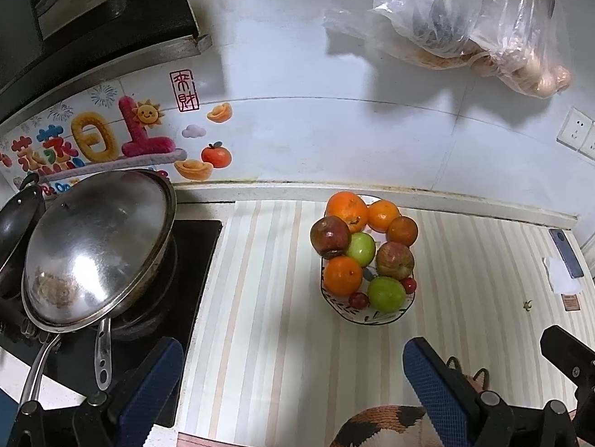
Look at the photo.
Q1. Sweeping the green apple seen at (361, 248) closer to the black hob seen at (71, 366): fingers go on which side of the green apple seen at (361, 248), left or right, in the camera view?
A1. Right

Q2. If the green apple seen at (361, 248) and the black hob seen at (71, 366) got mixed up and traded places, where would the black hob seen at (71, 366) sit relative to the green apple seen at (361, 248) afterward, right or left?
A2. Right

